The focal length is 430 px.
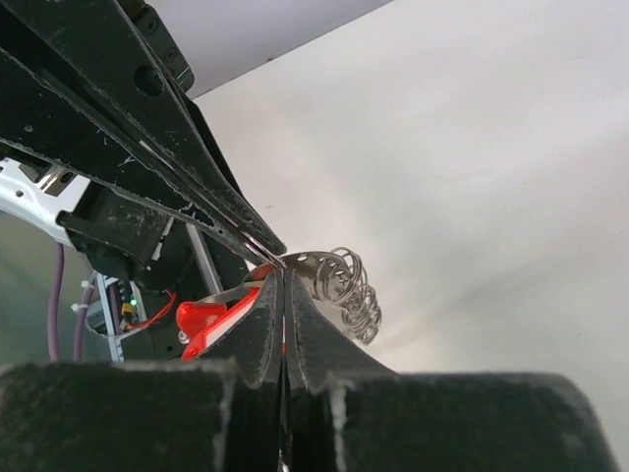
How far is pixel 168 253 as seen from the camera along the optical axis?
1.359 feet

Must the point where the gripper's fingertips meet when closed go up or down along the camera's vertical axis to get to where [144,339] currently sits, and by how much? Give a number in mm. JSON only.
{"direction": "down", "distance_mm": 89}

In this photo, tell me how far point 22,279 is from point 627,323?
2.060 ft

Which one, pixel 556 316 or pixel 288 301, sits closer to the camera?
pixel 288 301

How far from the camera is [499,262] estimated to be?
1.334ft

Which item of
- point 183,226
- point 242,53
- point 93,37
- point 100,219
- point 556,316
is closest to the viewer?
point 93,37

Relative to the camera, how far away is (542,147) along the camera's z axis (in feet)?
1.506

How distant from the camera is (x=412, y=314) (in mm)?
398

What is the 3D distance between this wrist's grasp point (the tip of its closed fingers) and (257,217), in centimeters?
2.6

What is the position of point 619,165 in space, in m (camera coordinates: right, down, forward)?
(0.301, -0.069, 0.434)

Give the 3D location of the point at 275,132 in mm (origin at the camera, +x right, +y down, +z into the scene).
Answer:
(-50, -132, 537)

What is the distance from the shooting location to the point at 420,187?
461 millimetres

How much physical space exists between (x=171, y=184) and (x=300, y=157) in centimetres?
38.6

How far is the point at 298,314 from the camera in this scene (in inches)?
4.15

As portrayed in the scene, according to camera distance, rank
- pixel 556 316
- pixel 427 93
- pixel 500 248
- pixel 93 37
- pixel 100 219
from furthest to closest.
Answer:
pixel 427 93 > pixel 500 248 > pixel 556 316 > pixel 100 219 > pixel 93 37

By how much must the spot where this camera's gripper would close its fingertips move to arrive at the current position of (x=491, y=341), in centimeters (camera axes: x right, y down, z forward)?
(16.3, 7.4, 22.5)

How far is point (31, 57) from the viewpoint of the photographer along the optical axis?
0.098 meters

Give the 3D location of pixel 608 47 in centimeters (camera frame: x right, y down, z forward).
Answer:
(33.9, -21.8, 50.7)

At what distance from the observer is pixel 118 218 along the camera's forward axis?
13.15 inches

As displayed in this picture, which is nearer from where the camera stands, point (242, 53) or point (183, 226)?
point (183, 226)

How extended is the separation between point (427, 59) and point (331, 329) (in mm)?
535

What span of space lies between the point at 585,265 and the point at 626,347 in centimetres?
7.4

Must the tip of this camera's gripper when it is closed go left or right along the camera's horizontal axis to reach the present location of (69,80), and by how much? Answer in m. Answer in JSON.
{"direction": "left", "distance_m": 0.053}

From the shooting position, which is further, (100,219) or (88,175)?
(100,219)

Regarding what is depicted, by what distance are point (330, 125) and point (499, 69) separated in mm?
213

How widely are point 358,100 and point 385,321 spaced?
0.285 m

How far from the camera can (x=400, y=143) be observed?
1.621 feet
